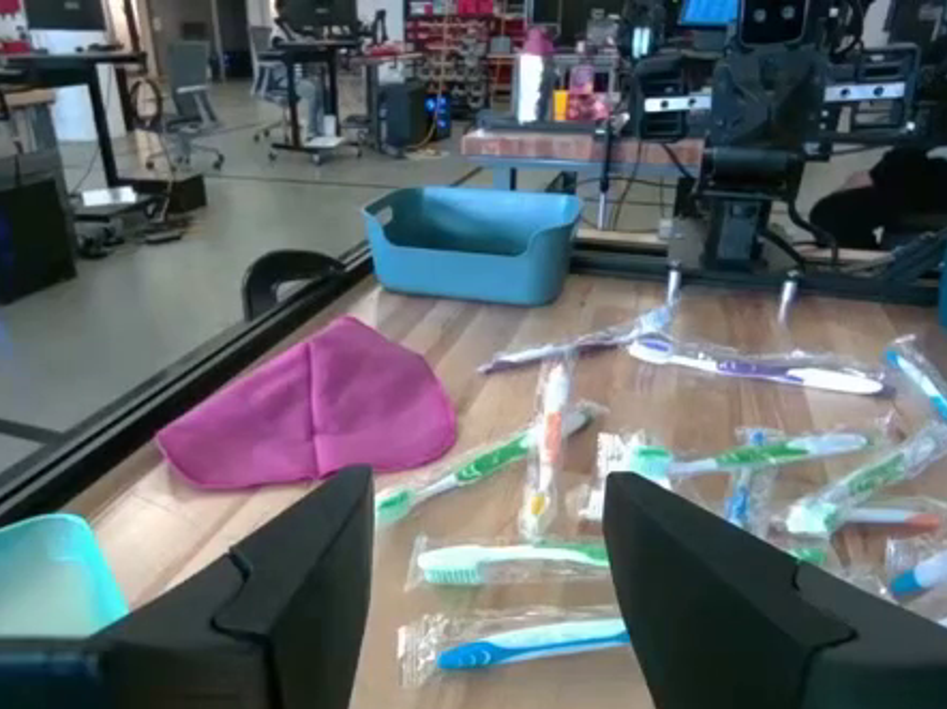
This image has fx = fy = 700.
> What's the approach-axis offset to the green-handled toothbrush near <397, 500> from the fingertips (millimeters)? Answer in JSON.
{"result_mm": 243}
> Please report the left/right offset of the green-handled toothbrush near <397, 500> from the gripper. Answer in millimeters. Answer in JSON. Count right as positive.
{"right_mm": -28}
